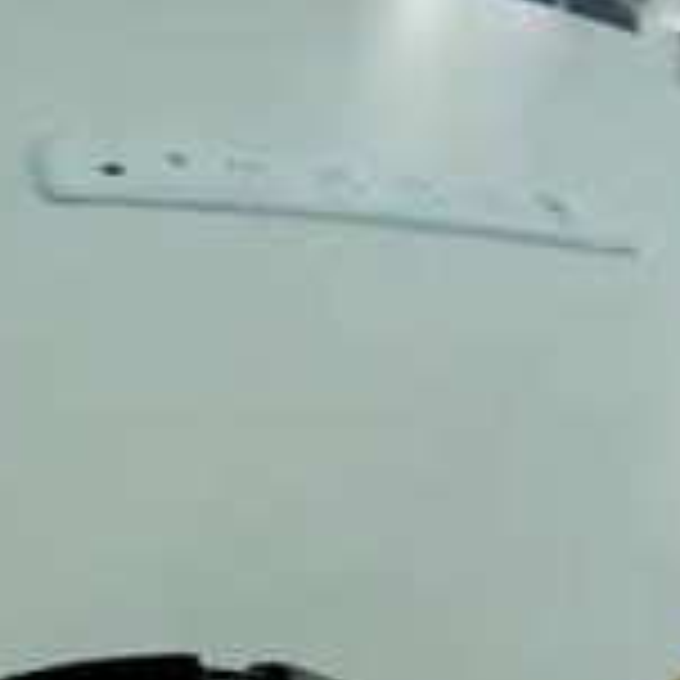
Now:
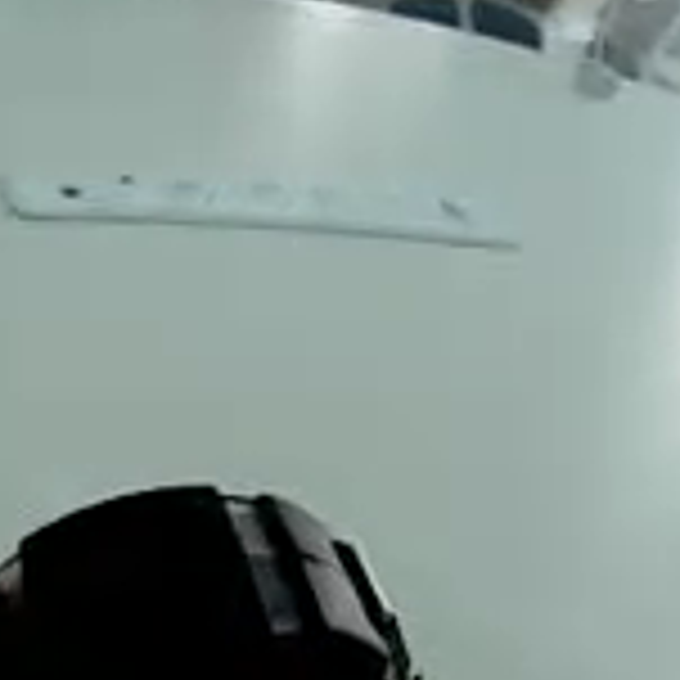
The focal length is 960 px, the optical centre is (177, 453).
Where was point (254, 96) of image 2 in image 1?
[322, 72]
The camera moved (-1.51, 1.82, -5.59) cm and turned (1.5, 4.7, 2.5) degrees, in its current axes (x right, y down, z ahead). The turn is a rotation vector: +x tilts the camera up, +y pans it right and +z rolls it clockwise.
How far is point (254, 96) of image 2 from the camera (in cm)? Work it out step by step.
Match in image 1: (322, 72)
Lens distortion: too large to triangulate
Depth ~ 64.0 cm
